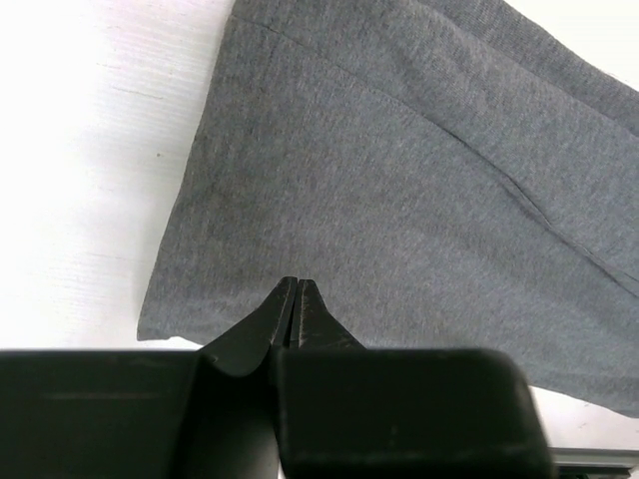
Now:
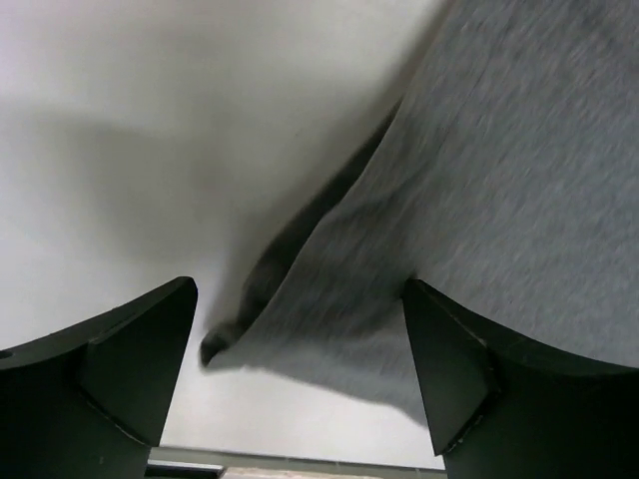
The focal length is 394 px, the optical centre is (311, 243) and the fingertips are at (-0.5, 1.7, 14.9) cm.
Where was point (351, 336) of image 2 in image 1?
[223, 293]
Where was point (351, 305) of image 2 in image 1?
[213, 267]
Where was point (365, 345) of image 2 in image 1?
[238, 300]
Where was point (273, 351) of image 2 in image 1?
[171, 308]
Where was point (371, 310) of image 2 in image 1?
[229, 272]
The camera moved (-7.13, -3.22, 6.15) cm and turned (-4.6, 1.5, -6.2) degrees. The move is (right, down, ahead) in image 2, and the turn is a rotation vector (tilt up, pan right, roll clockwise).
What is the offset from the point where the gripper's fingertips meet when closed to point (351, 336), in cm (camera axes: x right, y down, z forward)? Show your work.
Match in image 1: (223, 293)
Lens distortion: small
Corrected for the turn = (223, 293) rotated by (4.6, -1.5, 6.2) degrees = (209, 251)
Disparity in x = 209 - 351 = -142 px
Pixels from centre = 209 - 311 = -102 px
Depth = (focal length * move right - pixels from centre * move ahead) / disparity = (394 * (-7.13) - (-102) * 6.15) / (-142) = (-2809.22 - (-627.3)) / (-142) = -2181.92 / (-142) = 15.4 cm
Right of the camera = (x - centre x) * depth / focal length = (351 - 311) * 15.4 / 394 = 1.6 cm
Down from the camera = (y - centre y) * depth / focal length = (336 - 243) * 15.4 / 394 = 3.6 cm
Offset = (right, down, depth) - fingertips = (1.6, 3.6, 15.4) - (-0.5, 1.7, 14.9) = (2.1, 1.9, 0.5) cm
Between the fingers? maybe
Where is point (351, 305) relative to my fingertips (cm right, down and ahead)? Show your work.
Match in image 1: (213, 267)
Lens distortion: small
Corrected for the turn = (213, 267) rotated by (4.6, -1.5, 6.2) degrees = (202, 224)
Disparity in x = 202 - 351 = -149 px
Pixels from centre = 202 - 311 = -109 px
Depth = (focal length * move right - pixels from centre * move ahead) / disparity = (394 * (-7.13) - (-109) * 6.15) / (-149) = (-2809.22 - (-670.35)) / (-149) = -2138.87 / (-149) = 14.4 cm
Right of the camera = (x - centre x) * depth / focal length = (351 - 311) * 14.4 / 394 = 1.5 cm
Down from the camera = (y - centre y) * depth / focal length = (305 - 243) * 14.4 / 394 = 2.3 cm
Offset = (right, down, depth) - fingertips = (1.5, 2.3, 14.4) - (-0.5, 1.7, 14.9) = (2.0, 0.6, -0.5) cm
Between the fingers? maybe
